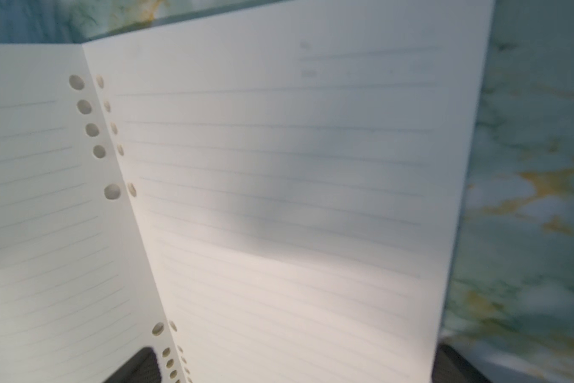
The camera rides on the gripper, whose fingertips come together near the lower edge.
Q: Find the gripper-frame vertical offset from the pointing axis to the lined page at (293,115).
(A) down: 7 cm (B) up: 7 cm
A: (B)
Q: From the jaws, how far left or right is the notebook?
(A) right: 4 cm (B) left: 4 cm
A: (B)
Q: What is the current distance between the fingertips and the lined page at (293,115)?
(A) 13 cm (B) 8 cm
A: (B)
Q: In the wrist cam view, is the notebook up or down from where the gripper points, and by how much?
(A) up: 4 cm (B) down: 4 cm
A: (A)
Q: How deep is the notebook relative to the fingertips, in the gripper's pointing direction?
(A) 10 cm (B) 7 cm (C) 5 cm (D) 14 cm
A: (C)
